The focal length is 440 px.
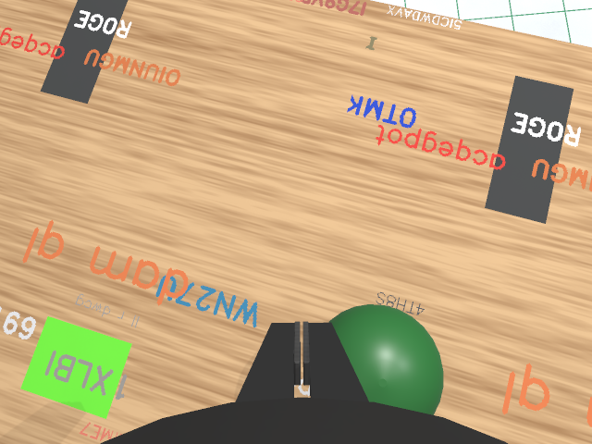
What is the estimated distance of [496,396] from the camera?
246mm

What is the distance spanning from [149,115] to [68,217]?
8.5 centimetres

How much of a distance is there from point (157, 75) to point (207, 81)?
3.5cm

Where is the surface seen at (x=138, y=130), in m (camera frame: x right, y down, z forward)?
(-0.105, -0.061, 0.291)

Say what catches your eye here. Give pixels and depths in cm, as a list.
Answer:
- ball (391,357): 19.2 cm

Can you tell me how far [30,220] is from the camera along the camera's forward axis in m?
0.285

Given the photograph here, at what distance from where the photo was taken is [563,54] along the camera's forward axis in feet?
0.916

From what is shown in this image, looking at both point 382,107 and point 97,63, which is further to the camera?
point 97,63

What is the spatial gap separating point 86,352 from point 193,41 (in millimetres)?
215

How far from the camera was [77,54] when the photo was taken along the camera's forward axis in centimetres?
30.4

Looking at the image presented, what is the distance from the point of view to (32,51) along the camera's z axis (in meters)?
0.307

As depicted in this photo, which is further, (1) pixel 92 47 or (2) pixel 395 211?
(1) pixel 92 47

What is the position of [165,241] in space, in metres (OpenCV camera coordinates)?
(-0.083, 0.013, 0.276)

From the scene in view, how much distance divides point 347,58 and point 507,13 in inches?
4.30

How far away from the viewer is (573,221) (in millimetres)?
260

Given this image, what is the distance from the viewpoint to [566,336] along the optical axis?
0.249m

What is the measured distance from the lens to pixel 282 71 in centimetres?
29.1
